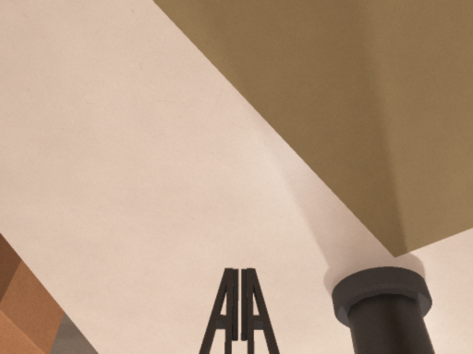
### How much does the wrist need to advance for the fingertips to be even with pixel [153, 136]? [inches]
About 5.5in, forward only.

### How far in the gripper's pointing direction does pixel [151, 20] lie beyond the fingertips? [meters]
Pixel [151, 20]: 0.136m.

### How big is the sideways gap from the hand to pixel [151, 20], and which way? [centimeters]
4.8cm to the left or so.

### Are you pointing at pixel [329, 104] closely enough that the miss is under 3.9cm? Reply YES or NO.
NO

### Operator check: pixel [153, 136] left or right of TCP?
My answer: left.

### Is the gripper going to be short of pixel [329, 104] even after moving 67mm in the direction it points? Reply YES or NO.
YES

